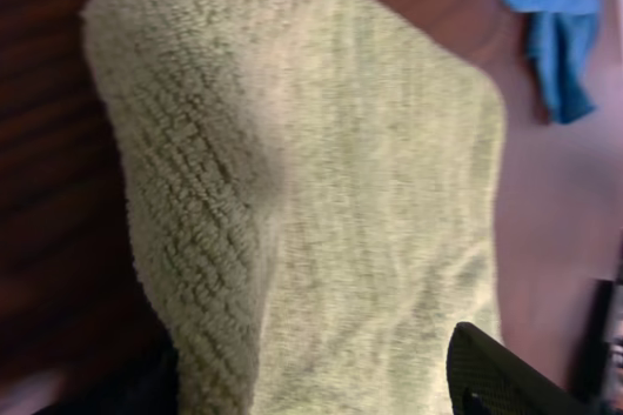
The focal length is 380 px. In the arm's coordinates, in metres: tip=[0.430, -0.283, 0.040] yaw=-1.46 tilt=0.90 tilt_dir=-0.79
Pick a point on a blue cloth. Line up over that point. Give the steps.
Blue cloth: at (561, 39)
Going straight down, the gripper lands at: (233, 311)
Offset right in the image ≈ 0.301 m
Offset up in the image ≈ 0.189 m
Image right, in the arm's axes = (cos(yaw), sin(yaw)) = (cos(-1.46), sin(-1.46)) = (0.111, -0.994)
Image up, in the arm's axes = (-sin(yaw), cos(yaw)) = (0.994, 0.111)
Move = offset right × image right + offset up × image up = 0.301 × (0.111, -0.994) + 0.189 × (0.994, 0.111) = (0.221, -0.278) m
Goal = tip + move = (0.430, -0.283) + (0.221, -0.278) = (0.651, -0.561) m
Length of the move = √(0.221² + (-0.278)²) = 0.355 m
Lined up to begin with (within 0.02 m)? 0.355 ≥ 0.02, so no
